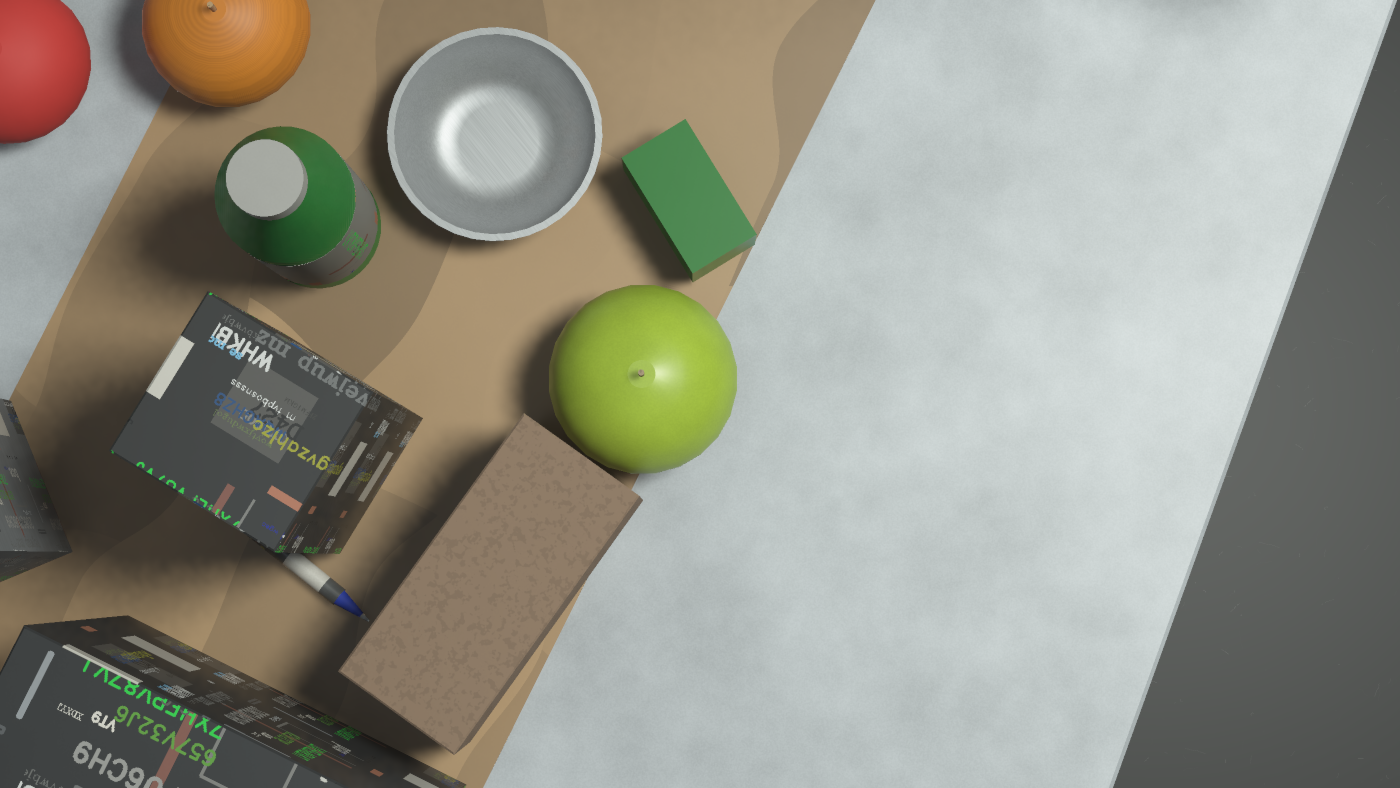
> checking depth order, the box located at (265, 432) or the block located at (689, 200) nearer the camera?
box
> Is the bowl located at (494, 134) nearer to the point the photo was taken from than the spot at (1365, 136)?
Yes.
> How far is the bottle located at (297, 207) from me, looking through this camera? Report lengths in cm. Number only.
115
